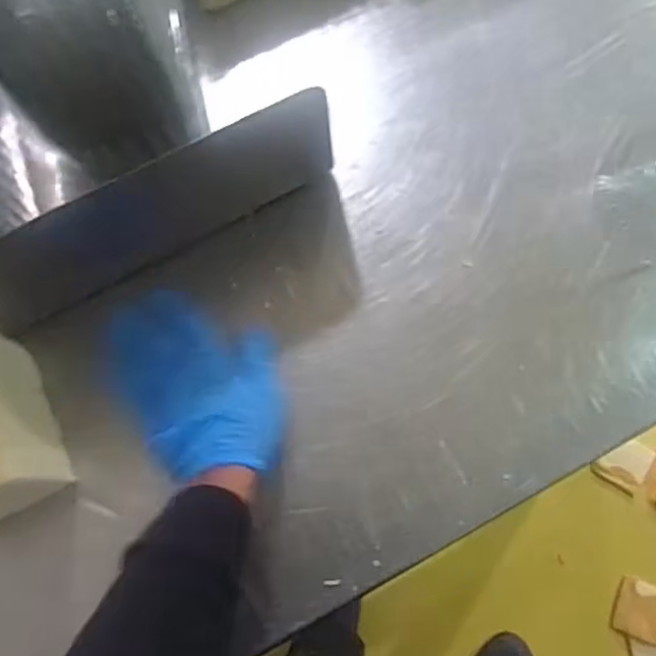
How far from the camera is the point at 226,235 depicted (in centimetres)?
59.4

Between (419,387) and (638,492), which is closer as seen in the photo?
(419,387)

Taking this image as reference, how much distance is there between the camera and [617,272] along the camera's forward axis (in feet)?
1.869

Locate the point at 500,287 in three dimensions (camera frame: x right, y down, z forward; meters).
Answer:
(0.149, -0.035, 0.575)

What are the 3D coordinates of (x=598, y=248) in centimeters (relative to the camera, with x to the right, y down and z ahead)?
(23.5, -6.9, 57.4)

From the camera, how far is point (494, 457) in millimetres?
538

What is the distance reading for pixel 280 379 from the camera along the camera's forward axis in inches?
21.95

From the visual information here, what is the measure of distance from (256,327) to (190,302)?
5.8 centimetres

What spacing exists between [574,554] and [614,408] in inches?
33.92

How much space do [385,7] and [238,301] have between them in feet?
1.082

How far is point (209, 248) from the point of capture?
23.23 inches

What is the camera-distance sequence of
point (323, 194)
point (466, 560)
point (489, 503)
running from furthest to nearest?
point (466, 560), point (323, 194), point (489, 503)

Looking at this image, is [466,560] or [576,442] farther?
[466,560]

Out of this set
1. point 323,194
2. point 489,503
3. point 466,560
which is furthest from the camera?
point 466,560

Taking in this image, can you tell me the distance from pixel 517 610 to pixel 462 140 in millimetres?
975

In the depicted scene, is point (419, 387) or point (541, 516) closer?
point (419, 387)

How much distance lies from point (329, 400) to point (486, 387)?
128 mm

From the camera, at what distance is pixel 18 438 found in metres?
0.509

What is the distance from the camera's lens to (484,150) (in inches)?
23.81

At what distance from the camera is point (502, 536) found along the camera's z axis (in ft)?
4.184

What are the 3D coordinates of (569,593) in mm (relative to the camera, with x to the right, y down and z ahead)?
(456, 496, 1271)

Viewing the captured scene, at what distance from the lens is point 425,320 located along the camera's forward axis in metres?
0.573

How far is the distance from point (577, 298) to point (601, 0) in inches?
12.30
